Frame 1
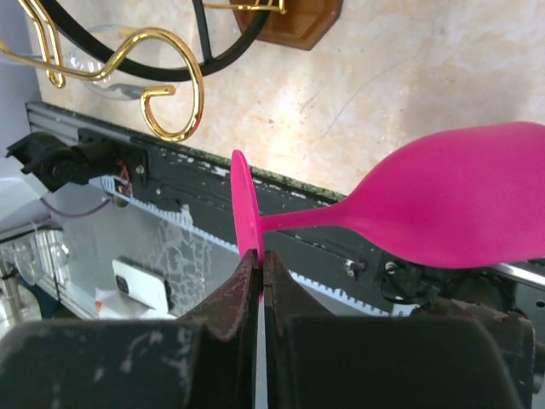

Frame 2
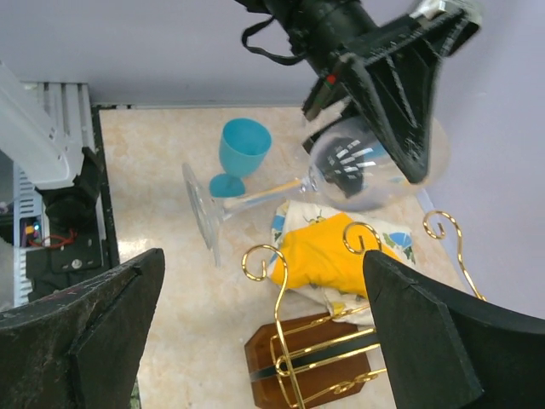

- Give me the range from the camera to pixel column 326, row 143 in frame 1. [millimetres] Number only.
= 387
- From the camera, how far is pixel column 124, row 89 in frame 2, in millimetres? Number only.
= 739
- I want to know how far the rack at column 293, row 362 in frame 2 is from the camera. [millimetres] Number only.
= 329
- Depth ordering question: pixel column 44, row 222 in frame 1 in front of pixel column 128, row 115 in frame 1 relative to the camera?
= no
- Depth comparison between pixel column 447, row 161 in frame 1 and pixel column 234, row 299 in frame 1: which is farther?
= pixel column 447, row 161 in frame 1
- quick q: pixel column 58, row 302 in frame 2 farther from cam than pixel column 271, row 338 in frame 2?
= no
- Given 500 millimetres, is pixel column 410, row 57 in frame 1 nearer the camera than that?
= yes
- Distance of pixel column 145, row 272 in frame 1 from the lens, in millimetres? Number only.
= 663
